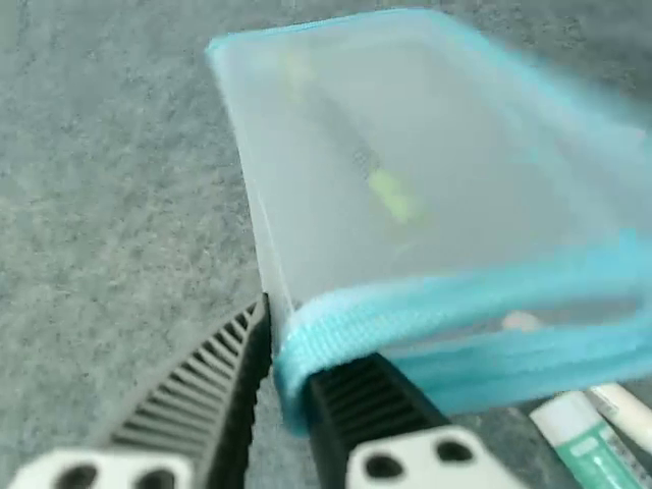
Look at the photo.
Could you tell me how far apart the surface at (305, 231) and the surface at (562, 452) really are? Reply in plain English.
I get 118 millimeters.
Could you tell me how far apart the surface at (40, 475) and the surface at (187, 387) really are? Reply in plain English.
I get 28 millimeters.
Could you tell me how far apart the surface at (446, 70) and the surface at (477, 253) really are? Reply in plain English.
I get 102 millimeters.
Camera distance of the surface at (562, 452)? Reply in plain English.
148 millimeters or so.
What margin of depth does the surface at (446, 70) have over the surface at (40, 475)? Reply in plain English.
160 millimeters farther.
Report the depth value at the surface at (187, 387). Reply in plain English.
It's roughly 91 millimeters from the lens.
